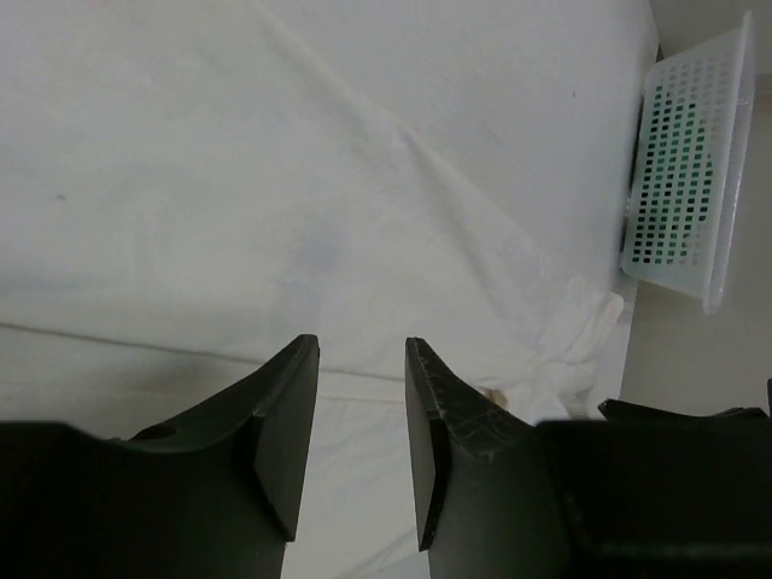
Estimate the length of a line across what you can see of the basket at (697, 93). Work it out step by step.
Physical size ~ 28.9 cm
Opposite edges: (673, 289), (705, 44)
Apparent size = sqrt((705 - 673)**2 + (289 - 44)**2) = 247 px
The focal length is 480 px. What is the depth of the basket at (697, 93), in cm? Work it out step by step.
Distance from the camera = focal length * physical size / apparent size = 480 * 28.9 / 247 = 56.2 cm
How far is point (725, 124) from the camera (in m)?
0.52
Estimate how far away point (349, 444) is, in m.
0.25
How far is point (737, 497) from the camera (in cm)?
3.1
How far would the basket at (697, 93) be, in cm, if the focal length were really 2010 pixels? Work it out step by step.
Distance from the camera = focal length * physical size / apparent size = 2010 * 28.9 / 247 = 235.2 cm
